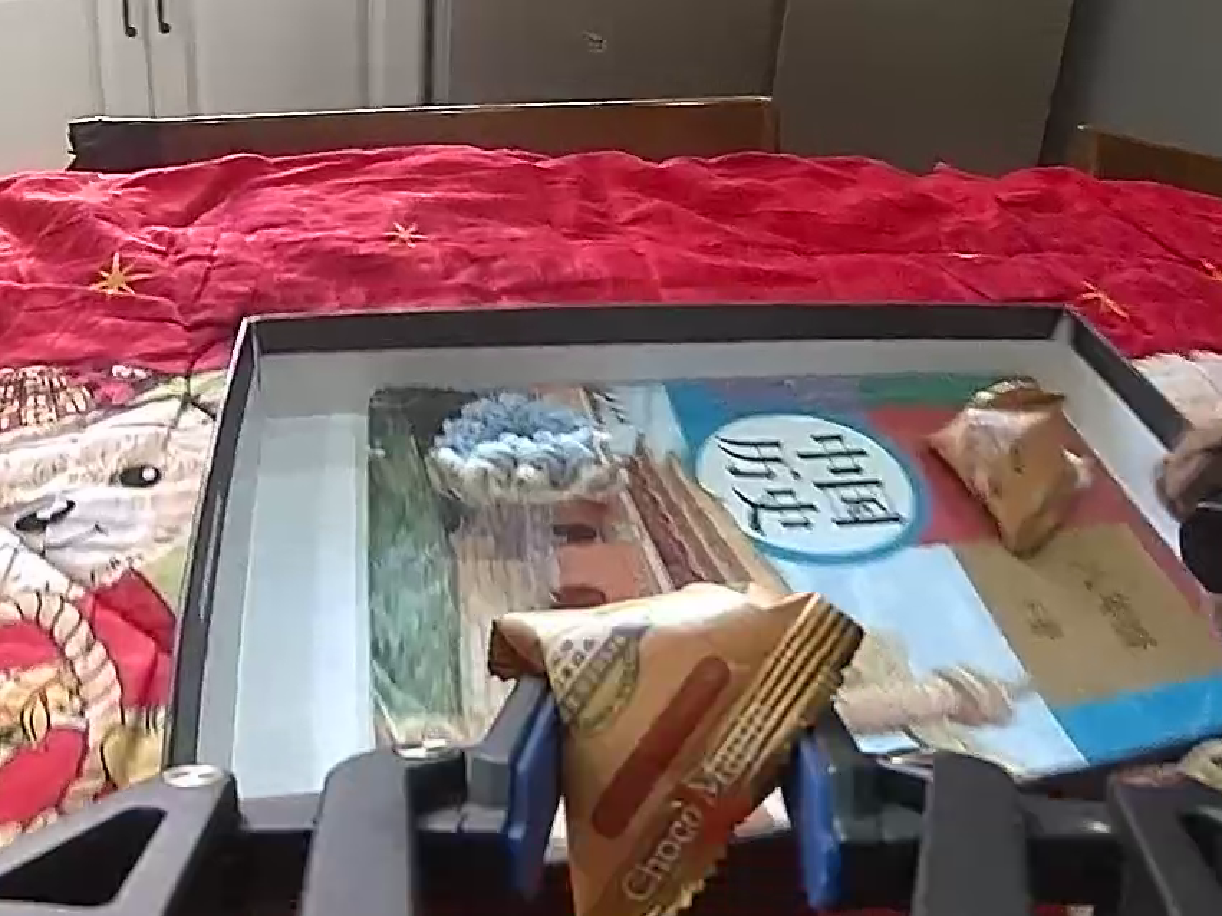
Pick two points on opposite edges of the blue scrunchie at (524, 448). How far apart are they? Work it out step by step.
Real span ≈ 5.8 cm
Opposite edges: (428, 453), (618, 441)
Span in pixels = sqrt((618 - 428)^2 + (453 - 441)^2) = 190 px
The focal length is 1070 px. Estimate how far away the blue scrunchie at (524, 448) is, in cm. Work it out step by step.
Depth = focal length * real span / span in pixels = 1070 * 5.8 / 190 = 32.7 cm
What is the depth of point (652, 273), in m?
0.478
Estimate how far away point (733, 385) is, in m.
0.396
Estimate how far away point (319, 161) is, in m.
0.541
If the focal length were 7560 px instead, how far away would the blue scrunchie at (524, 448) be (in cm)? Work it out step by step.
Depth = focal length * real span / span in pixels = 7560 * 5.8 / 190 = 230.8 cm
